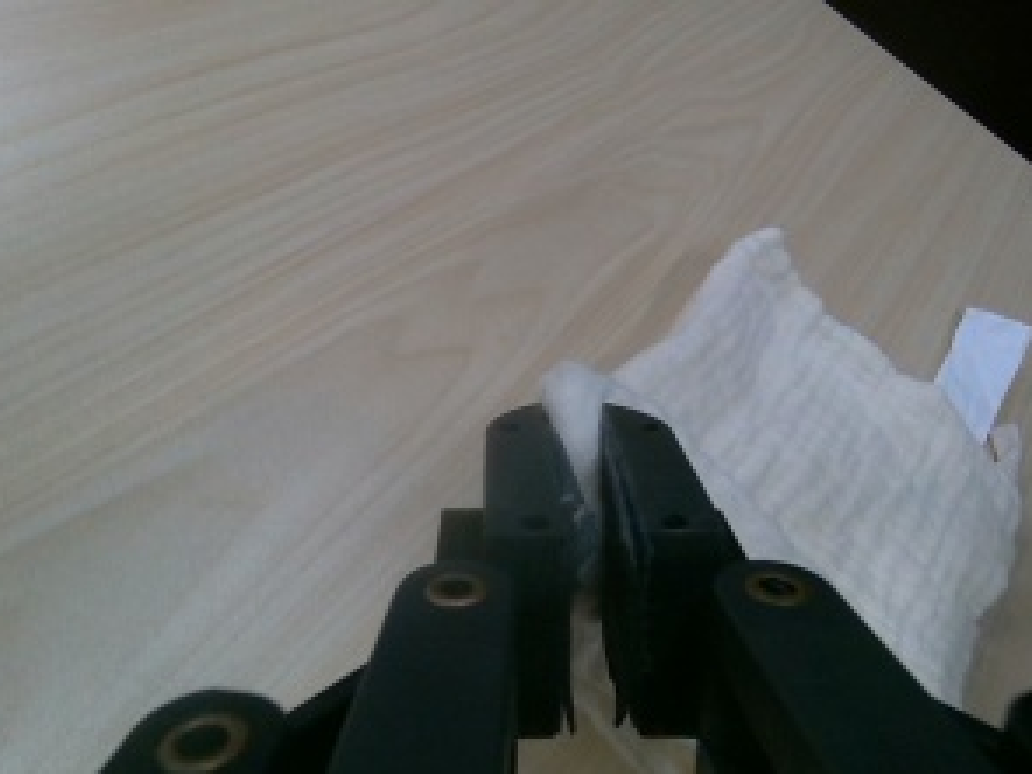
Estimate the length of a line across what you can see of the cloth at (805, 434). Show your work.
Physical span: about 14.7 cm
Endpoints: (650, 347), (1013, 551)
Span in pixels = sqrt((1013 - 650)^2 + (551 - 347)^2) = 416 px
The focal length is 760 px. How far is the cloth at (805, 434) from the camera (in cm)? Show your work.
Depth = focal length * physical span / span in pixels = 760 * 14.7 / 416 = 26.9 cm
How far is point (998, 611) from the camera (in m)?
0.258
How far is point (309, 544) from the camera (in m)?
0.186
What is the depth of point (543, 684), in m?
0.073
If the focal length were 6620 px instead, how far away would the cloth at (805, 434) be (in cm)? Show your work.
Depth = focal length * physical span / span in pixels = 6620 * 14.7 / 416 = 233.9 cm
